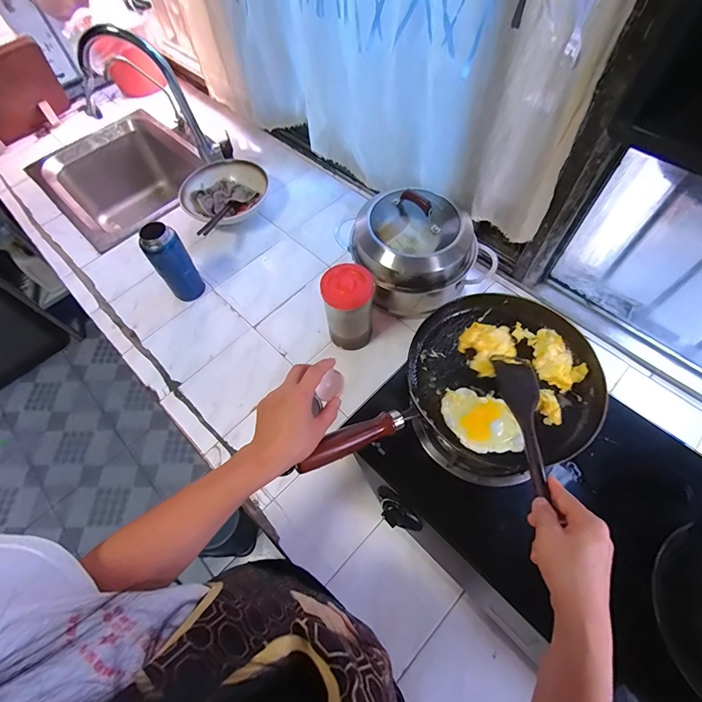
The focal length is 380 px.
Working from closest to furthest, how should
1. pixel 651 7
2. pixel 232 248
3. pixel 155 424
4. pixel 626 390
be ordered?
pixel 651 7 → pixel 626 390 → pixel 232 248 → pixel 155 424

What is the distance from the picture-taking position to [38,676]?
0.202m

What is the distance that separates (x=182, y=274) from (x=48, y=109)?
0.827 metres

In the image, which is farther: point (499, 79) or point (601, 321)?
point (601, 321)

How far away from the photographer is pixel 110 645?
9.43 inches

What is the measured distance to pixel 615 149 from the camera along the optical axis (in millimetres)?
522

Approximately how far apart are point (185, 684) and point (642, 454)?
24.99 inches

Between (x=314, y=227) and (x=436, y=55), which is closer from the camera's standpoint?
(x=436, y=55)

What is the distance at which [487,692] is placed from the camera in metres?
0.493

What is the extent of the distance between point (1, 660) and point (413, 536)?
0.499 m

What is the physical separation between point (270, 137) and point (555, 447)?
3.400 ft

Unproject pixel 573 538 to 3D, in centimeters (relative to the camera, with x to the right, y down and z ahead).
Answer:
(19.7, 16.6, 33.8)

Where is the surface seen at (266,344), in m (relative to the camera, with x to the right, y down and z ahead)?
(-0.174, -0.014, 0.774)

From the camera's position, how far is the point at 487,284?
80.7 cm

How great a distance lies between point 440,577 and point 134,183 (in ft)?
4.500

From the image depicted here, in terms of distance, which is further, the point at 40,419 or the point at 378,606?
the point at 40,419

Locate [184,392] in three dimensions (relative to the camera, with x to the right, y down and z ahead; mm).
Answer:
(-321, 79, 728)

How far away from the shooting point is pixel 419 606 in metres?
0.551

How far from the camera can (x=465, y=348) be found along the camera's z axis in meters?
0.622

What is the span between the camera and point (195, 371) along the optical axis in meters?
0.747

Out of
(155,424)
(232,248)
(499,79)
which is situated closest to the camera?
(499,79)

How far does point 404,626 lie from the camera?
1.773ft

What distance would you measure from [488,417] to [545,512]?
19.4 centimetres
